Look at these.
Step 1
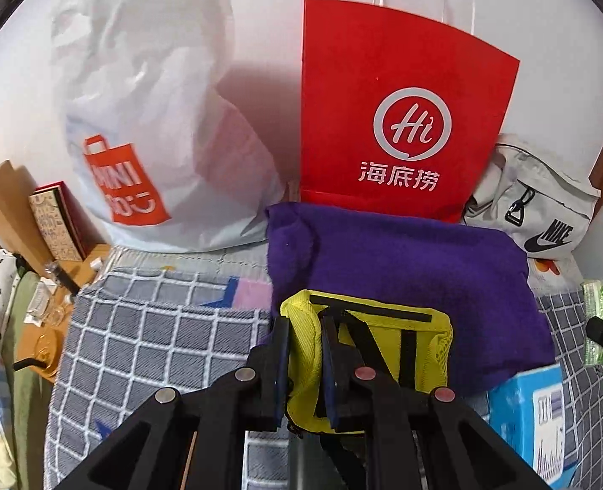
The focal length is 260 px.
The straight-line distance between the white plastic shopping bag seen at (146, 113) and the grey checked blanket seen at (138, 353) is 22.4 centimeters.
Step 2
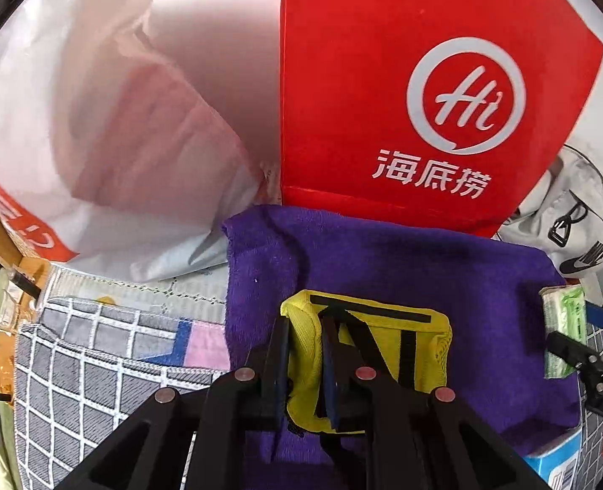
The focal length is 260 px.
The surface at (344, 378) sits 7.2 centimeters from the camera.
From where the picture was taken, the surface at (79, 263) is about 12.9 centimeters away.
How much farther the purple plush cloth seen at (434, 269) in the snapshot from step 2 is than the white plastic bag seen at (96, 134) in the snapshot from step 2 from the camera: 14.3 centimeters.
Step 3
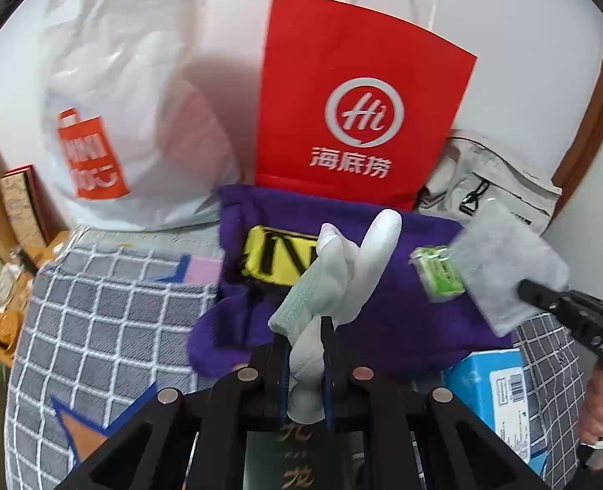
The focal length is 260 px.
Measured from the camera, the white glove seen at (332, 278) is 11.6 centimeters away.
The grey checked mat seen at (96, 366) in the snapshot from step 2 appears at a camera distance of 14.8 centimeters.
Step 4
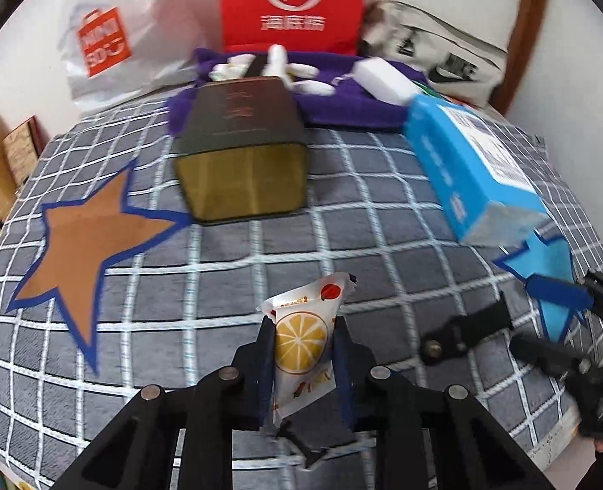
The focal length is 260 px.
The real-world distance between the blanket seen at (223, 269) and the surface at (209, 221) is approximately 4.1 centimeters.
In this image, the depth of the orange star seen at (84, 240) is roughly 15.5 centimeters.
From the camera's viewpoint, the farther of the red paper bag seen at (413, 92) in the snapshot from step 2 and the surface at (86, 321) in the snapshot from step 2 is the surface at (86, 321) in the snapshot from step 2.
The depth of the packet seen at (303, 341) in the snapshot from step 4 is 10.3 centimeters.
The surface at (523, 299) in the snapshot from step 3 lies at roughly 15.3 centimeters from the camera.
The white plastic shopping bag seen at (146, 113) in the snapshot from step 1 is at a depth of 14.3 centimeters.
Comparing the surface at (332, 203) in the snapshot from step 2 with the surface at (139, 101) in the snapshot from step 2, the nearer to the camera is the surface at (139, 101) in the snapshot from step 2.
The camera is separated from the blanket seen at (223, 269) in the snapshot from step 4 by 15.3 centimeters.
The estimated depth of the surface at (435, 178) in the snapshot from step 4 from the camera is 20.6 centimeters.
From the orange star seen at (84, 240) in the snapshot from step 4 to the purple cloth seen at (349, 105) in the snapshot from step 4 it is 27.0 centimeters.
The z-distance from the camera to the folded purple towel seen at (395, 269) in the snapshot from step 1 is 29.2 centimeters.
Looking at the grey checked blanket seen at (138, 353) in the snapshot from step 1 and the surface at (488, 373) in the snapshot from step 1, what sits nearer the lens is the surface at (488, 373) in the snapshot from step 1.
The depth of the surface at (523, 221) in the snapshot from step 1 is 27.7 centimeters.
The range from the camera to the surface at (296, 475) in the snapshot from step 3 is 11.0 centimeters.
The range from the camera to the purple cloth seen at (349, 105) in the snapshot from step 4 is 22.9 centimeters.
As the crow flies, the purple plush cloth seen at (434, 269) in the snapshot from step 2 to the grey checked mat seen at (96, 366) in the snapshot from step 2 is 31.1 centimeters.
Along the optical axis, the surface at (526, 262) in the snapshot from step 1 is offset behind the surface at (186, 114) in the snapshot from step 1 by 10.9 centimeters.
